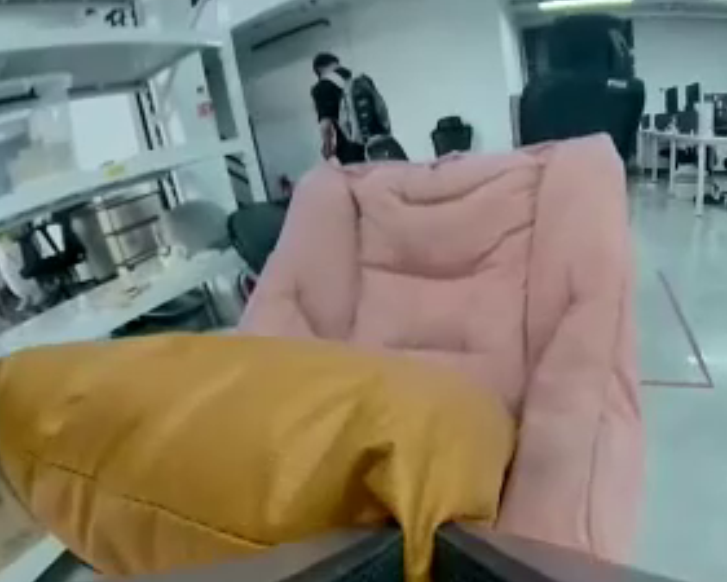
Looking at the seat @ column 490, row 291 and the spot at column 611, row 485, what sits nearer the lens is the spot at column 611, row 485.
